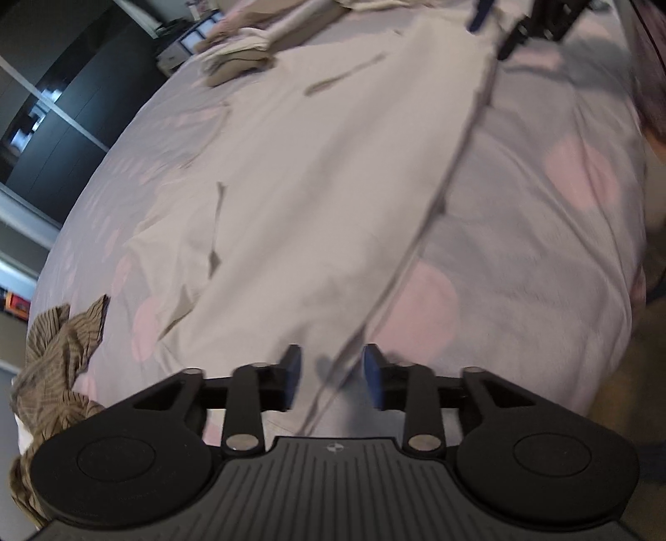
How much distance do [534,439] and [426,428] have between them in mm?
27

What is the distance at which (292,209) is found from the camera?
0.23 m

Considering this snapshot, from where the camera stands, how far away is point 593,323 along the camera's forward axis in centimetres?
12.3

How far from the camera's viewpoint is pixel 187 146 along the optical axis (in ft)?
1.56

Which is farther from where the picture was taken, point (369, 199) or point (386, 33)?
point (386, 33)

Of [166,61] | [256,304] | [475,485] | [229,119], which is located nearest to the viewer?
[475,485]

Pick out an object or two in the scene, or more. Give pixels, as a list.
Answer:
- striped brown garment (58, 354)

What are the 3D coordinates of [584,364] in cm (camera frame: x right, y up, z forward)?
(13.0, -4.5, 11.8)

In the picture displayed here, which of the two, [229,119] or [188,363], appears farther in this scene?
[229,119]

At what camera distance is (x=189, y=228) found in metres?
0.30

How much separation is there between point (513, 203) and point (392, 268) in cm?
9.2

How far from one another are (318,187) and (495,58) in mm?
236

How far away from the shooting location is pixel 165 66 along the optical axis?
1.59 metres

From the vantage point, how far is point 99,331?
1.125 feet

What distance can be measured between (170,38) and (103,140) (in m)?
0.90

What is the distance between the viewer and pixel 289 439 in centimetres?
6.1

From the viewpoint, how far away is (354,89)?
0.31 m

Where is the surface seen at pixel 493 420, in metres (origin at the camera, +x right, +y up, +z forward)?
(0.039, -0.034, 0.063)
